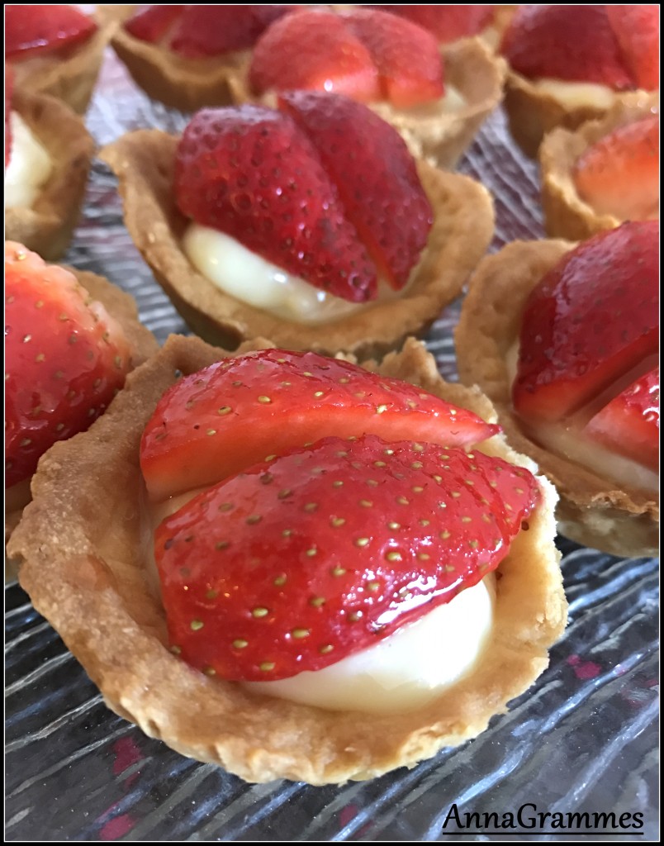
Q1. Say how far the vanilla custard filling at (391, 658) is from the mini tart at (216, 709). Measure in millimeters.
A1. approx. 18 mm

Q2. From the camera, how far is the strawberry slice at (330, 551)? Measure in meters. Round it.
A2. approx. 0.12 m

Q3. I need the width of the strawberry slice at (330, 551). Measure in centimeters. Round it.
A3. approx. 2 cm

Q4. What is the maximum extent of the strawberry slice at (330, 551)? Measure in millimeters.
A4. approx. 38 mm

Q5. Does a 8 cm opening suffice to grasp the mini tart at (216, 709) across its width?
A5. yes

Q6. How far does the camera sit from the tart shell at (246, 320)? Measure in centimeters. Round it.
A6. approx. 17 cm

